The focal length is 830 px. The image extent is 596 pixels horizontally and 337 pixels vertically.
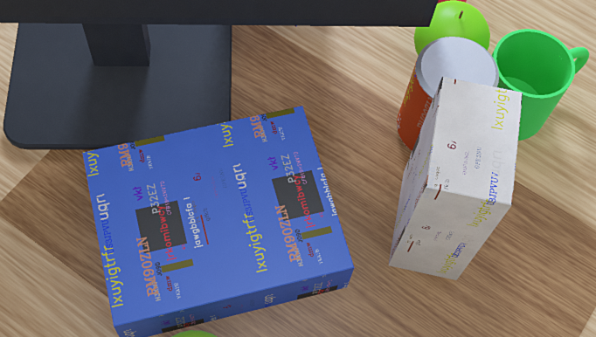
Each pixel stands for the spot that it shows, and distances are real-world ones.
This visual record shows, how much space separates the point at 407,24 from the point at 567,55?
0.15 m

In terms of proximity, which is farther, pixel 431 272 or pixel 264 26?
pixel 264 26

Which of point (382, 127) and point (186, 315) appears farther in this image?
point (382, 127)

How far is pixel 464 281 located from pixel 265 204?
0.650 ft

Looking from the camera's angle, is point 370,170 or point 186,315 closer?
point 186,315

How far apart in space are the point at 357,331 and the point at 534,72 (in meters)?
0.32

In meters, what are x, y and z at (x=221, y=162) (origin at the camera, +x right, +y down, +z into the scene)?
(-0.068, -0.005, 0.735)

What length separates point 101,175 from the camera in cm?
72.3

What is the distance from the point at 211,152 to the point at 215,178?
1.03 inches

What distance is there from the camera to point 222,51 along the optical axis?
0.84 meters

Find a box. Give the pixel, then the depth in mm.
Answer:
(457, 178), 609 mm

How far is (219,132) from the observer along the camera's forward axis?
0.75 m

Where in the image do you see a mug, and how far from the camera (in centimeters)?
[537, 73], 83.3 centimeters

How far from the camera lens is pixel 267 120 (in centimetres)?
75.7

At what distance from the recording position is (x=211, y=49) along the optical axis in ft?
2.76

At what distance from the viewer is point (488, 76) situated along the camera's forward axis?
72.7cm

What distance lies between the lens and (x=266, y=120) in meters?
0.76

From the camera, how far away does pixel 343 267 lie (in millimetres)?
700

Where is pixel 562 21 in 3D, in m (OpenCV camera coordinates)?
(0.285, -0.159, 0.897)
